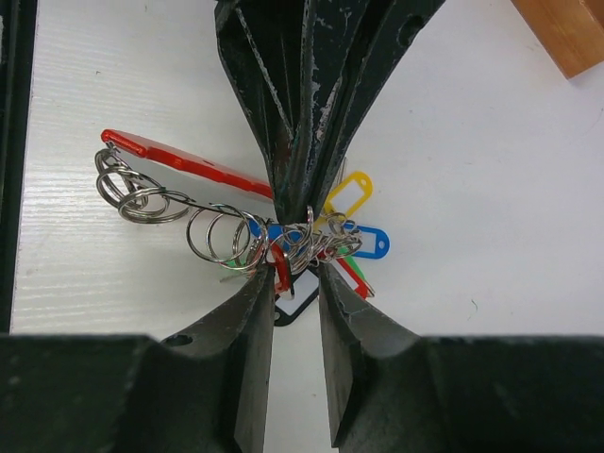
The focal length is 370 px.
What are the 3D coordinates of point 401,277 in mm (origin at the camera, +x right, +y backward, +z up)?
(73, -272, -37)

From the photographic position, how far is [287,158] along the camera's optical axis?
137mm

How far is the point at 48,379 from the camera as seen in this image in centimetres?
3.1

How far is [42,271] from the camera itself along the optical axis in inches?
7.50

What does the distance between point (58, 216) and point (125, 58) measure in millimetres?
107

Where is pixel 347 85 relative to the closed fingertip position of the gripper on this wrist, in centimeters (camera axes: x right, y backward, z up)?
(1.6, 3.6, 6.1)

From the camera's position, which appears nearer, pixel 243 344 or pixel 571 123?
pixel 243 344

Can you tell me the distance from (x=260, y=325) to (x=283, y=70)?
0.282 ft

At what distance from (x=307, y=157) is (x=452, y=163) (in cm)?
23.2

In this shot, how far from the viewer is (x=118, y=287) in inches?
7.95

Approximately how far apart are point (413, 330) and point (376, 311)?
0.627ft

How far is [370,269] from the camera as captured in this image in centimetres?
26.3

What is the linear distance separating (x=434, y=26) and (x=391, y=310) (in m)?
0.269

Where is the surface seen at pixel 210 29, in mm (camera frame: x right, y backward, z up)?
(-64, -256, 139)

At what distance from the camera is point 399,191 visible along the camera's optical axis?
28.8 centimetres

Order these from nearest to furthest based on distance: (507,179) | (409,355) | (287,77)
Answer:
1. (409,355)
2. (287,77)
3. (507,179)

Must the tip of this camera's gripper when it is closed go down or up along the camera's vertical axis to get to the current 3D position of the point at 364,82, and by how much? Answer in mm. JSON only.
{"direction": "up", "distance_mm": 62}

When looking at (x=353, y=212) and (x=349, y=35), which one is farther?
(x=353, y=212)

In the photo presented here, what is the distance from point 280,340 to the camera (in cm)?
22.9

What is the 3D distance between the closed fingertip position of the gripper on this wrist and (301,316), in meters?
0.096

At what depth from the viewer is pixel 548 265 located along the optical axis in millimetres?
334

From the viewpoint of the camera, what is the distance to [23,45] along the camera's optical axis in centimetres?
20.9

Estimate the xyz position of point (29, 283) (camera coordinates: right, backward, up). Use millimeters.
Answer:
(-140, -187, -29)

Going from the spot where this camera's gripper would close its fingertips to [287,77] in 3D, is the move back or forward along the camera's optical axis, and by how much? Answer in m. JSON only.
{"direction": "back", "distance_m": 0.024}

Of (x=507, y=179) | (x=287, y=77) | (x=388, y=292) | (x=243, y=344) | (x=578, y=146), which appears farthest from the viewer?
(x=578, y=146)

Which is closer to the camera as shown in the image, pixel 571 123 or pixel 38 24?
pixel 38 24

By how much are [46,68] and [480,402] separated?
0.874 feet
